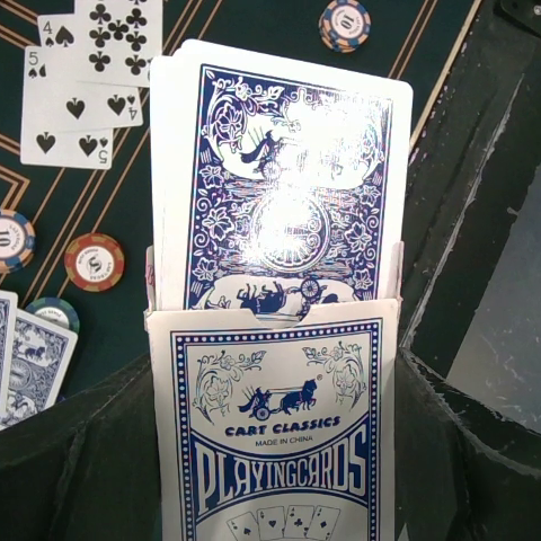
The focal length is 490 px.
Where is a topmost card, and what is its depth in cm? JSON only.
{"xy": [116, 45], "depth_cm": 36.6}
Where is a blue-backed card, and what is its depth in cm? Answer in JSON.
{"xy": [43, 343], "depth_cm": 33.1}
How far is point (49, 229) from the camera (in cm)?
35.3
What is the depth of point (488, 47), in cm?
43.4
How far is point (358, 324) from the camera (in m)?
0.126
